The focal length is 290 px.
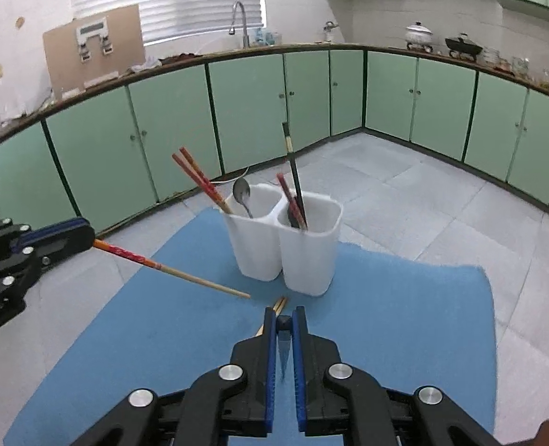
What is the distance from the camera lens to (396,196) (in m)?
1.537

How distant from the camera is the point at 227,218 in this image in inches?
14.55

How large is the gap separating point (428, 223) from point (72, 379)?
1.502 meters

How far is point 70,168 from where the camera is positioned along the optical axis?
3.775 ft

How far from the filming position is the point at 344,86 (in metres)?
2.053

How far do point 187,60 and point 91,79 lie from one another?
0.536 meters

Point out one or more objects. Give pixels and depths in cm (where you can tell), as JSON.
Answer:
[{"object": "spoon", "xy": [242, 195], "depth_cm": 39.7}, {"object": "blue cloth", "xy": [402, 321], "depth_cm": 34.7}, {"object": "white two-cup holder", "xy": [288, 250], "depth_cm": 35.9}, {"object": "red-patterned chopstick", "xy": [169, 269]}, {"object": "black chopstick", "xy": [294, 169]}]

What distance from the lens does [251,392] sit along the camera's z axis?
68mm

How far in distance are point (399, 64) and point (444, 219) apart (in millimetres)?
1297

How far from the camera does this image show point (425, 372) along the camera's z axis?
282mm

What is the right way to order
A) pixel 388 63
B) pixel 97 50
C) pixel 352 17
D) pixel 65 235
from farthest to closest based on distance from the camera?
pixel 352 17, pixel 388 63, pixel 97 50, pixel 65 235

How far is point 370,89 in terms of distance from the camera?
2.167 meters

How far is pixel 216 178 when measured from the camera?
1753mm

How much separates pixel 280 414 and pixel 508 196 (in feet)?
6.661

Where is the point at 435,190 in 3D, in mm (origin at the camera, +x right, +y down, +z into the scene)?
(972, -208, 1570)

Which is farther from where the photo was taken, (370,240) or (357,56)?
(357,56)

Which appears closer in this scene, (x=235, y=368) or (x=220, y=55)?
(x=235, y=368)

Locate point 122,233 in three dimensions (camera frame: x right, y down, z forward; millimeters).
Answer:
(-836, 47, 1450)
